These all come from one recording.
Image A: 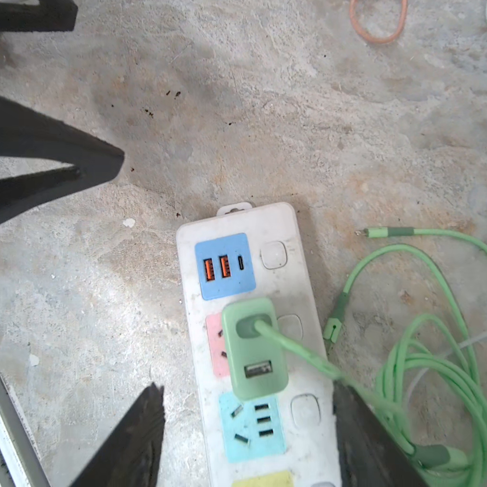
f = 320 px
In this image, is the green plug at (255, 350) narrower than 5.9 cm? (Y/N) Y.
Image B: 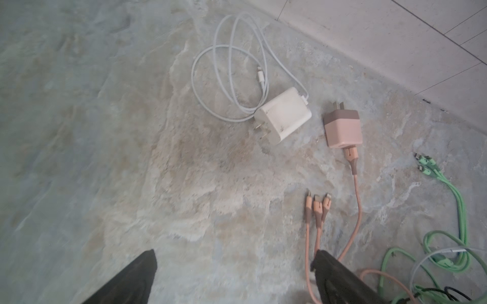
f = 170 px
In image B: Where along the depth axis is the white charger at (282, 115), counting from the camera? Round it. Approximately 21 cm.
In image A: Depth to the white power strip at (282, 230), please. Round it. Approximately 20 cm.
